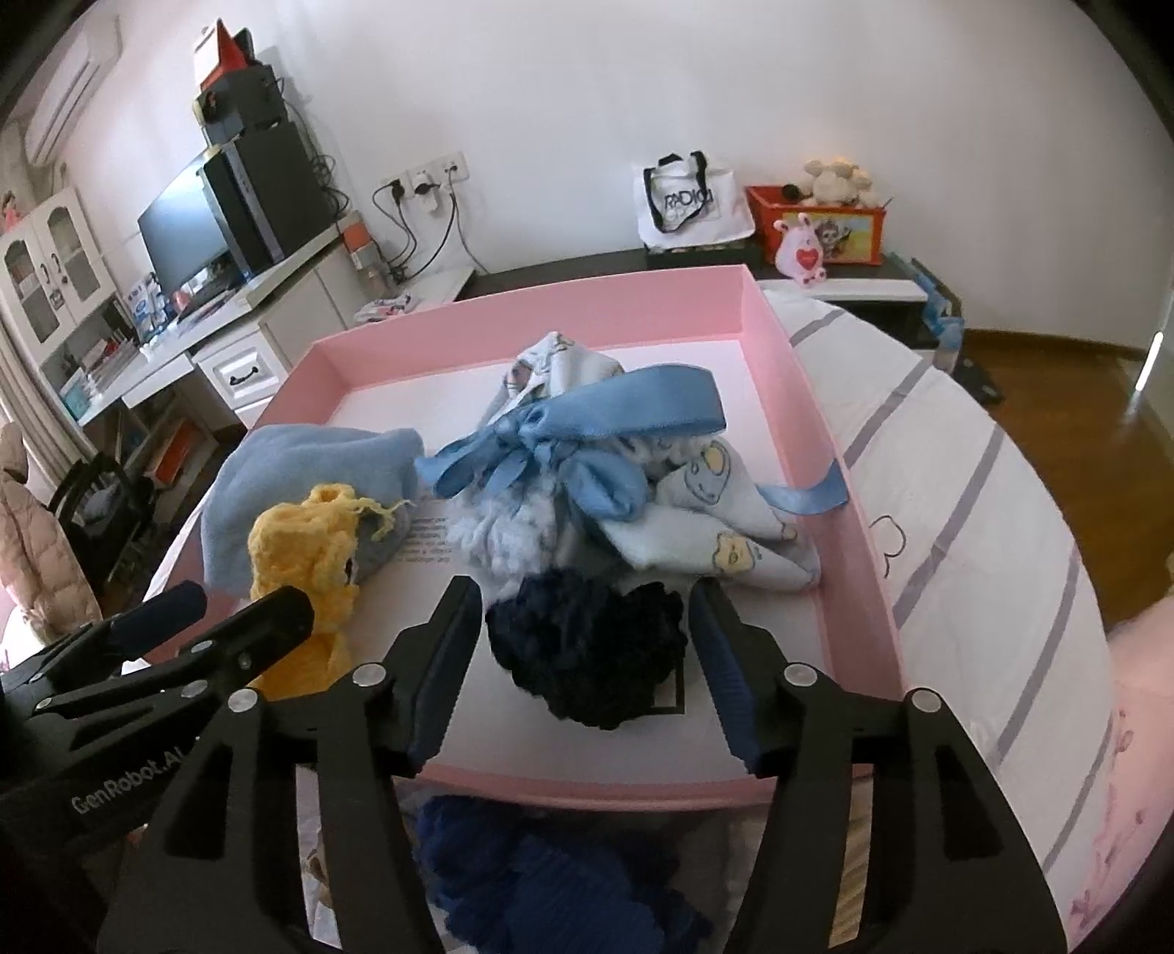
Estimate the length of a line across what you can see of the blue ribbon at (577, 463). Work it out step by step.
Real size ≈ 3.3 cm
Edge pixels: (556, 397), (595, 518)
Size in the image = √((595 - 556)² + (518 - 397)²) = 127 px
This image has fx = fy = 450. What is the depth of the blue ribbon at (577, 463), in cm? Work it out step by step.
Depth = focal length · real size / size in the image = 450 · 3.3 / 127 = 11.7 cm
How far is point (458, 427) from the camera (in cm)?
26.4
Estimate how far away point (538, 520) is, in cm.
12.4
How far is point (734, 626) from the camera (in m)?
0.091
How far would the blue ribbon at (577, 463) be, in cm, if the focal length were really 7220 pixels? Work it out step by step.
Depth = focal length · real size / size in the image = 7220 · 3.3 / 127 = 187.6 cm
